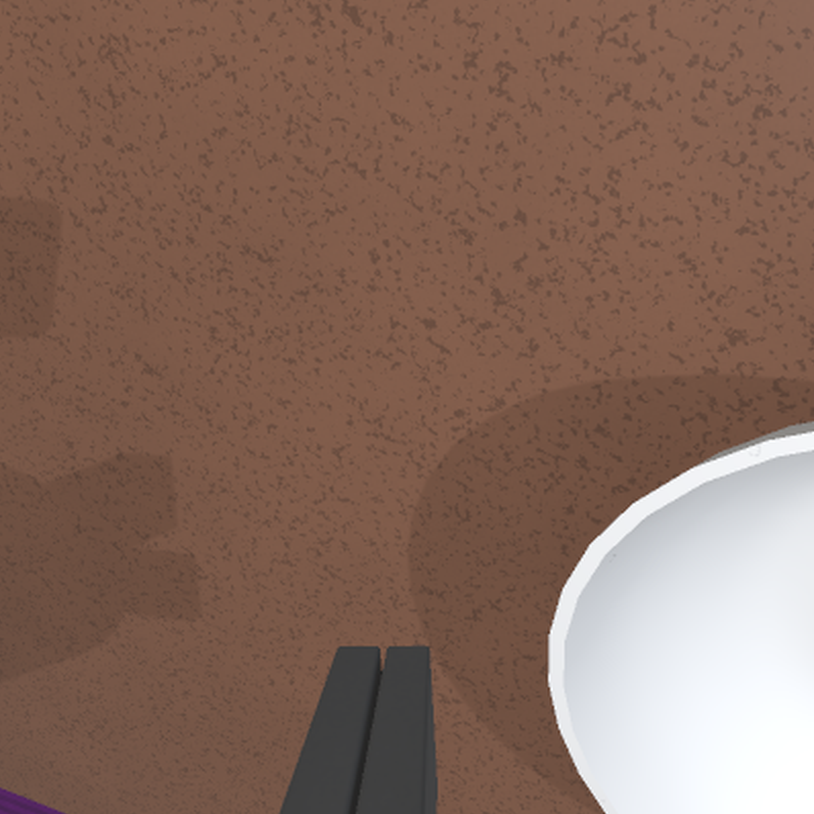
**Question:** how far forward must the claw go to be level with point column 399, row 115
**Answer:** ~0.094 m

